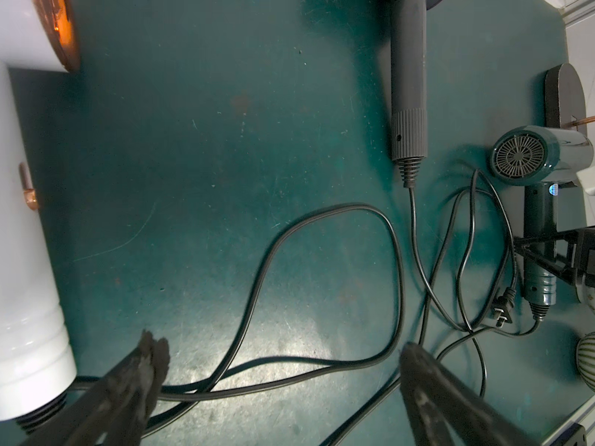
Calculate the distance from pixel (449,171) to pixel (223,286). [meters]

About 0.308 m.

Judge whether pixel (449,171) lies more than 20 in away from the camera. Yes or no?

No.

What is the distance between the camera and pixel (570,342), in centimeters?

About 47.7 cm.

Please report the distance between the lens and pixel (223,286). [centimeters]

About 18.8 cm.

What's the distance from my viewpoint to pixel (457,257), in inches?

About 13.1 in.

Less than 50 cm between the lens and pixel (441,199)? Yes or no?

Yes.

